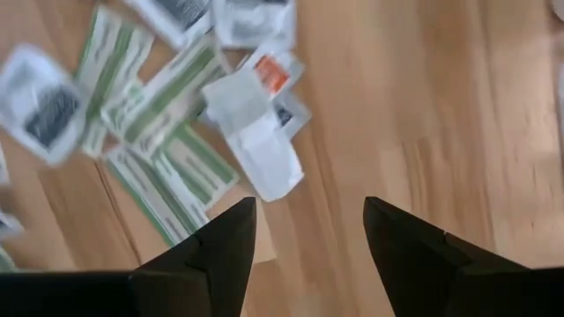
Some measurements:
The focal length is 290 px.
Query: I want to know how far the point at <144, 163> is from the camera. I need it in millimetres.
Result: 180mm
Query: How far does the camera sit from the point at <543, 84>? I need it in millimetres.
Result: 201mm
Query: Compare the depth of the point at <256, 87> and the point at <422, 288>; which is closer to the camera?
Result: the point at <422, 288>
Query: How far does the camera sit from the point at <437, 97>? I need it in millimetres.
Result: 195mm
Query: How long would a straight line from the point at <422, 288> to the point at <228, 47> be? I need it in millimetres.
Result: 163mm
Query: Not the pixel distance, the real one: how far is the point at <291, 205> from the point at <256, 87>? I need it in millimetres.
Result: 82mm
